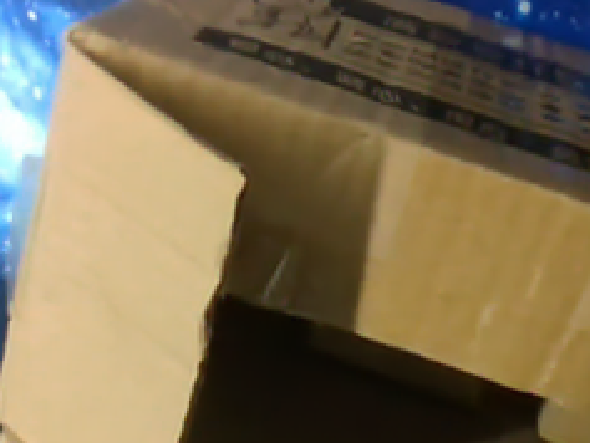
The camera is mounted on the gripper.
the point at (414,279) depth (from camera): 10.2 inches
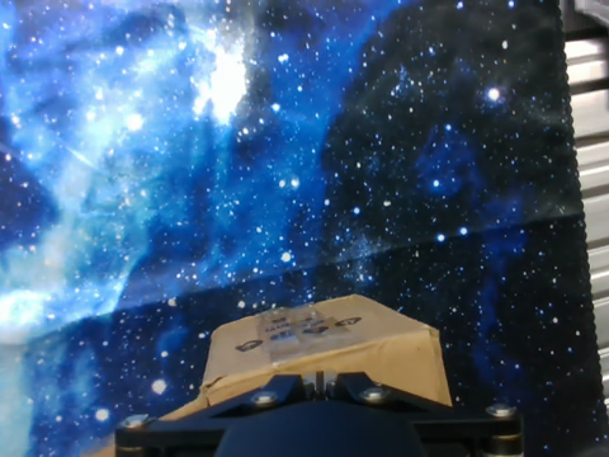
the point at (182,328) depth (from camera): 15.1 inches
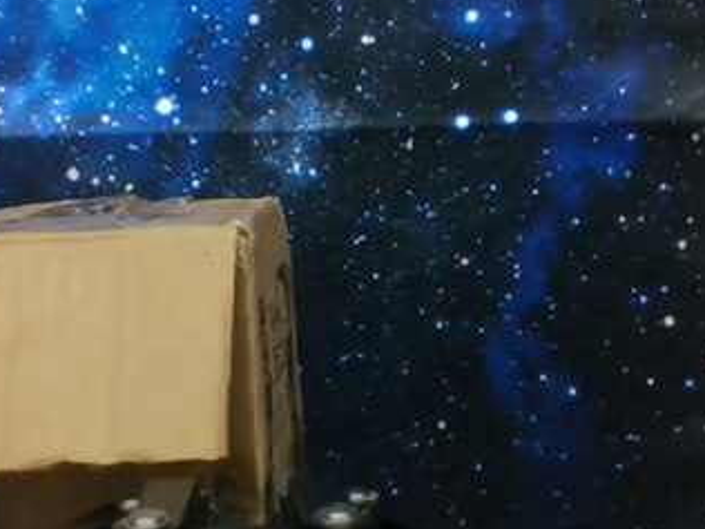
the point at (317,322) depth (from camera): 15.3 inches
